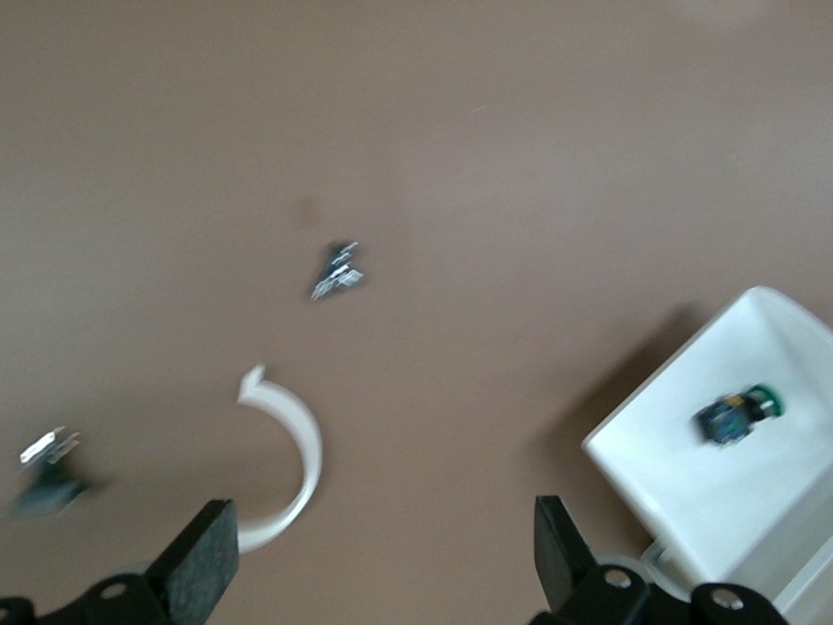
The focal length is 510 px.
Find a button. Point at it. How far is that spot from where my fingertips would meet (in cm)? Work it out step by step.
Where the fingertips would meet: pixel (388, 508), depth: about 16.4 cm
Button: pixel (736, 412), depth: about 57.9 cm
Ahead = object depth - fingertip depth = 57.9 - 16.4 = 41.5 cm
Right of the fingertips: about 37.6 cm
Down from the fingertips: about 4.7 cm
Total distance = sqrt(ahead^2 + right^2 + down^2) = sqrt(41.5^2 + 37.6^2 + 4.7^2) = 56.2 cm
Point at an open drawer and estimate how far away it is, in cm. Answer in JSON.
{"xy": [677, 483], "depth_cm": 60.6}
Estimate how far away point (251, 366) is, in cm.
51.4
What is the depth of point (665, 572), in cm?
59.3
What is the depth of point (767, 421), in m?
0.62
